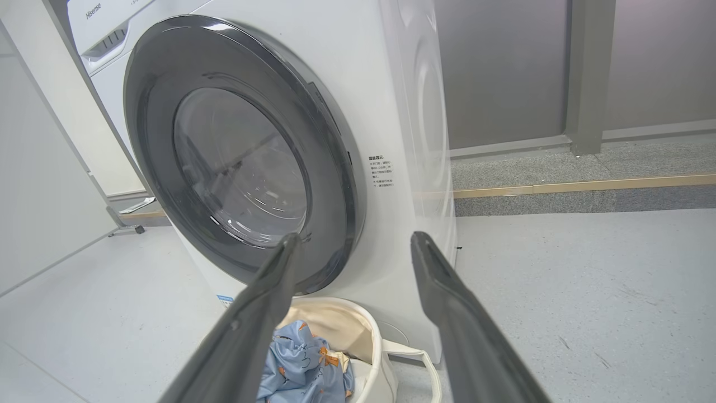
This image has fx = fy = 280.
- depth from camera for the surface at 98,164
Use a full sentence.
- From the lens, the surface at 98,164 is about 180.3 cm away.
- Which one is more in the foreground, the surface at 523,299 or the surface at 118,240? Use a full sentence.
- Weighing the surface at 523,299 against the surface at 118,240 for camera distance, the nearer is the surface at 523,299.
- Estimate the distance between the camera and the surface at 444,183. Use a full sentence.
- The camera sees the surface at 444,183 at a depth of 66.3 cm.
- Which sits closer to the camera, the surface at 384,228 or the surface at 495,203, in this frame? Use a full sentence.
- Measured from the camera, the closer of the surface at 384,228 and the surface at 495,203 is the surface at 384,228.
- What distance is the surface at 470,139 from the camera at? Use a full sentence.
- From where the picture was taken, the surface at 470,139 is about 121.2 cm away.
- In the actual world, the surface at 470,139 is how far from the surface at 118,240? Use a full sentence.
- The straight-line distance between the surface at 470,139 and the surface at 118,240 is 225.2 cm.
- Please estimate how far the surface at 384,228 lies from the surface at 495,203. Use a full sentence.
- A straight line from the surface at 384,228 to the surface at 495,203 would be 74.6 cm long.
